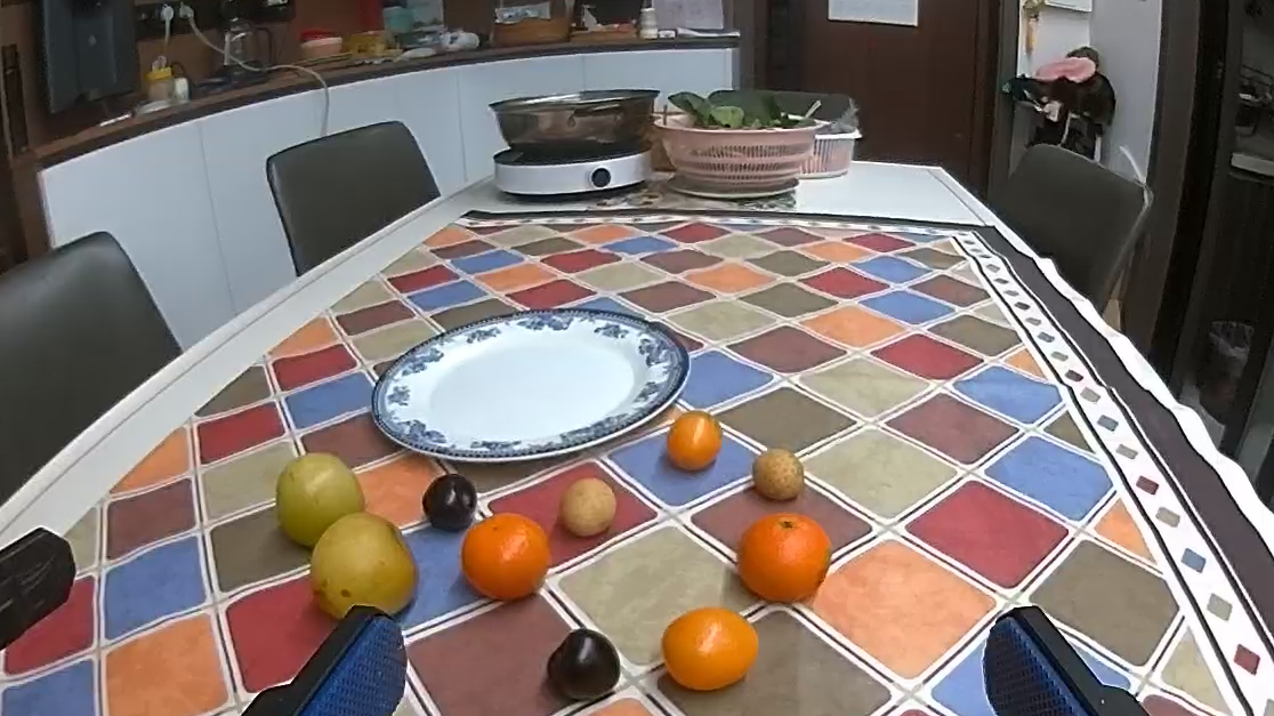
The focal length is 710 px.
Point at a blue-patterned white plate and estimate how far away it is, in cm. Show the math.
Position in the image: (529, 385)
Edge pixels: (373, 406), (687, 364)
Span in the image = √((687 − 373)² + (406 − 364)²) = 317 px
Physical span ≈ 21.4 cm
Distance = focal length × physical span ÷ span in the image = 710 × 21.4 ÷ 317 = 47.9 cm
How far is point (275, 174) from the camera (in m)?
0.90
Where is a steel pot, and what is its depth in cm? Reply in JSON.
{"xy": [599, 118], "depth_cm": 91.8}
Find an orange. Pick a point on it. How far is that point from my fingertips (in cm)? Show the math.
Where the fingertips would meet: at (701, 596), depth ≈ 12.9 cm
Orange: at (783, 555), depth ≈ 28.5 cm
Ahead = object depth − fingertip depth = 28.5 − 12.9 = 15.6 cm
Right of the fingertips ≈ 3.5 cm
Down from the fingertips ≈ 2.7 cm
Total distance = √(ahead² + right² + down²) = √(15.6² + 3.5² + 2.7²) = 16.2 cm
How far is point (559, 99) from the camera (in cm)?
106.9
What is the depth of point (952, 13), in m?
2.14
